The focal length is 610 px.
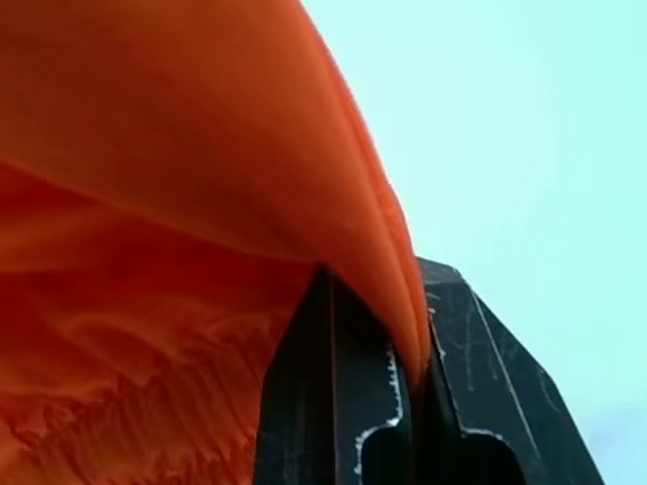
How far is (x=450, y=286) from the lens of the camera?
7.3 centimetres

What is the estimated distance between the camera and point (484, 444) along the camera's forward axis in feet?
0.20

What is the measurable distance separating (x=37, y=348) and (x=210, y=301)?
0.112 ft

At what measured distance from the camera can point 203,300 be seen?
99mm

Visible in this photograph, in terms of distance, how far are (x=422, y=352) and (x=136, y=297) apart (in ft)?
0.17

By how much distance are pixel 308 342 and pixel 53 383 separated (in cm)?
6.3

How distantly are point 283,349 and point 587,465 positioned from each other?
3.3 centimetres

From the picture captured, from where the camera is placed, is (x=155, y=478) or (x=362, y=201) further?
(x=155, y=478)

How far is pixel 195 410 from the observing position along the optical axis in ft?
0.35

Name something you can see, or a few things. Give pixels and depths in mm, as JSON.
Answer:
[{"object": "gathered elastic waistband", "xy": [81, 461], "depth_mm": 114}]

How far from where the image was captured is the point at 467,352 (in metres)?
0.07

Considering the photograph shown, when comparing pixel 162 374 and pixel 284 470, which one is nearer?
pixel 284 470

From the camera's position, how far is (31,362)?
0.11 m

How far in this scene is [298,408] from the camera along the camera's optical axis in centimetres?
6.4

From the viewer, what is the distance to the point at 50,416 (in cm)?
11.3

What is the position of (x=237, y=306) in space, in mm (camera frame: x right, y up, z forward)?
(-14, -10, 99)

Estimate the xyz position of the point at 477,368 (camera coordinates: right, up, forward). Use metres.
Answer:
(0.017, -0.014, 0.066)

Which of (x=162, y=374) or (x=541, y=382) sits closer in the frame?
(x=541, y=382)
